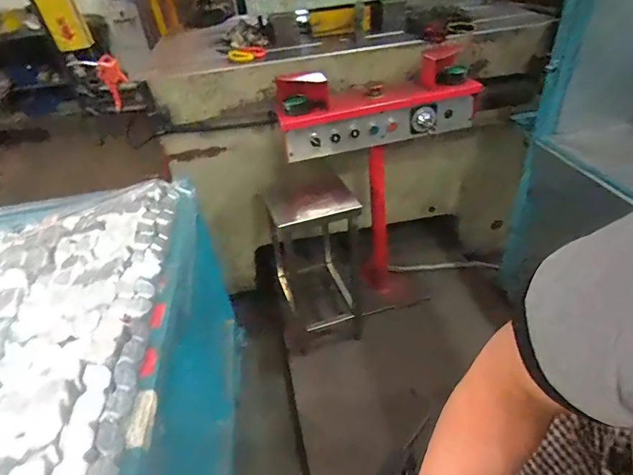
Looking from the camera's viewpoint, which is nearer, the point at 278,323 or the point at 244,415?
the point at 244,415

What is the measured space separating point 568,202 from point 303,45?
1035 mm

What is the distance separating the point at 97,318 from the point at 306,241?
87.5 cm

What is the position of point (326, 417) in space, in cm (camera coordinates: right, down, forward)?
(3.2, 60.1, 133.1)

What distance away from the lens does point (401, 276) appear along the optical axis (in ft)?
4.920

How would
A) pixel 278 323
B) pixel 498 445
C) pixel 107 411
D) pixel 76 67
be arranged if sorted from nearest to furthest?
pixel 498 445, pixel 107 411, pixel 76 67, pixel 278 323

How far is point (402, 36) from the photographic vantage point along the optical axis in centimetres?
135.1

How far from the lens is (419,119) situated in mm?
1156

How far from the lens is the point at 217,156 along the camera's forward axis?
1.299m

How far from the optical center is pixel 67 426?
1.784 feet

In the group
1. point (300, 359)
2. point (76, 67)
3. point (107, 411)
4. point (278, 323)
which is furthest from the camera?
point (278, 323)

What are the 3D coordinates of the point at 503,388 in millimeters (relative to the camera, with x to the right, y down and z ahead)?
(160, 129, 343)

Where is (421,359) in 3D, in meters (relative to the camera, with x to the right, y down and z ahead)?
(0.365, 0.422, 1.389)

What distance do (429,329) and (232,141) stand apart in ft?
3.039

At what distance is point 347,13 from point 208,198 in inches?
29.72

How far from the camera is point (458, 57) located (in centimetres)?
123.1

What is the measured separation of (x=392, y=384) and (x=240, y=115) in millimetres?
1016

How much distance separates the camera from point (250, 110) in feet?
3.916

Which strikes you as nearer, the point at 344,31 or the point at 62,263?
the point at 62,263

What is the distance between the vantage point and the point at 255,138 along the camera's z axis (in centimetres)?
126.6

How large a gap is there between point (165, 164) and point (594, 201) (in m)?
1.418

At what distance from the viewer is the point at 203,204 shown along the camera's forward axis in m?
1.398
